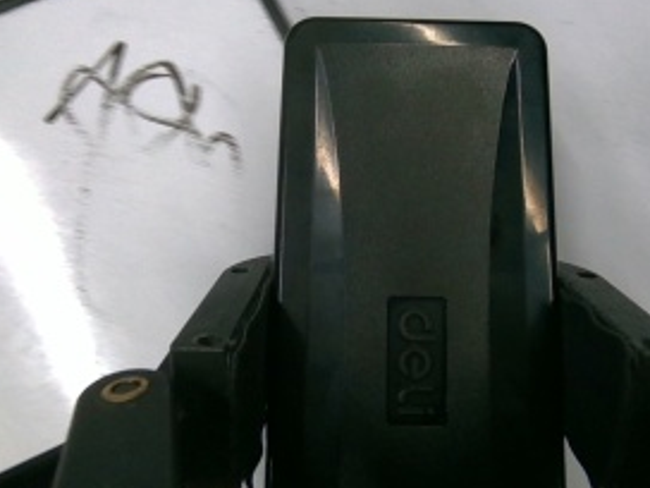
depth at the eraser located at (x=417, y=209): 8.0 centimeters.
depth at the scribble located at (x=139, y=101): 12.5 centimeters.
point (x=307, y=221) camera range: 8.1 centimeters.
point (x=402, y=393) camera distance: 7.5 centimeters.
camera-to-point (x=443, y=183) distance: 8.0 centimeters.
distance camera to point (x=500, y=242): 7.9 centimeters.
